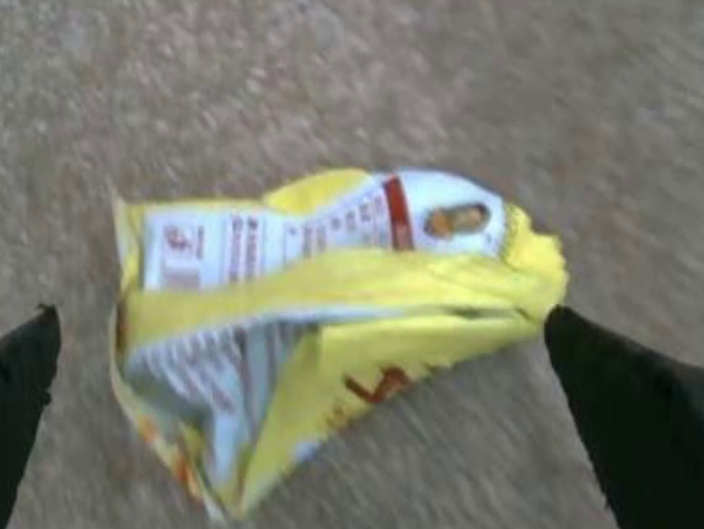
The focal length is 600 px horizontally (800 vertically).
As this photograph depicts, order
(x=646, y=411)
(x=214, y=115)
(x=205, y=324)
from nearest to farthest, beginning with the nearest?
(x=646, y=411), (x=205, y=324), (x=214, y=115)

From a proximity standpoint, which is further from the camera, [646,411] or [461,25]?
[461,25]

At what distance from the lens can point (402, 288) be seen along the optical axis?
0.14 meters

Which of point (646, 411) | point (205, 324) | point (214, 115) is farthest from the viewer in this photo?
point (214, 115)

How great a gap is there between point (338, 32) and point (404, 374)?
7.5 centimetres

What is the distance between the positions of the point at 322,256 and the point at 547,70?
2.54 inches

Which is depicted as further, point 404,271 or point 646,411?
point 404,271

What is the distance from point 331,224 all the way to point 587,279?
6.0 centimetres

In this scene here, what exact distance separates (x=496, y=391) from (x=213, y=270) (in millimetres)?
71

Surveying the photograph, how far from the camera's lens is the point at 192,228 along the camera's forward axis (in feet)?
0.49

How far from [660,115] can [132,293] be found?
12.6 centimetres

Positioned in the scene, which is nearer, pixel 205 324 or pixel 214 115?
pixel 205 324

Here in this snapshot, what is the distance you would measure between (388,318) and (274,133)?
0.06 m

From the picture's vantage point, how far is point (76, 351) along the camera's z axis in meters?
0.17

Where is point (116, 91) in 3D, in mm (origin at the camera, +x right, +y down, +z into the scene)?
(-74, -41, 182)

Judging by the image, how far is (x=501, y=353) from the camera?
0.14 meters

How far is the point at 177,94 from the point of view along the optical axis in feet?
0.58

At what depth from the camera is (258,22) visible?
0.576 feet

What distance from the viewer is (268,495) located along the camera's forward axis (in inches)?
5.84

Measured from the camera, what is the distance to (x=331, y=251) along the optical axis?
0.476 ft

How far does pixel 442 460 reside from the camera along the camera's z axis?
5.61 inches

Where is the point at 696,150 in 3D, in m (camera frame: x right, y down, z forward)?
(0.075, -0.018, 0.145)

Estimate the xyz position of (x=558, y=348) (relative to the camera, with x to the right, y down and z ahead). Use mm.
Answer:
(40, 13, 124)
